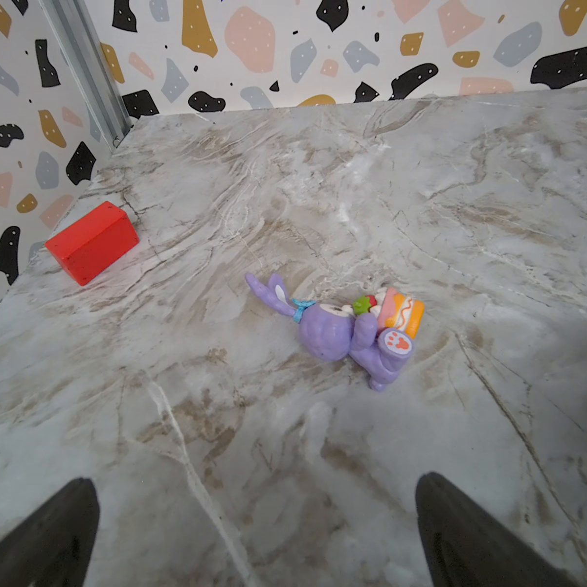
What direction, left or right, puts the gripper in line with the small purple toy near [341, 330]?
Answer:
right
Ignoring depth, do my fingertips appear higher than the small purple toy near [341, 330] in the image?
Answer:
No.
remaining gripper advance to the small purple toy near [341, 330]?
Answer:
That'd be 7.5 cm.
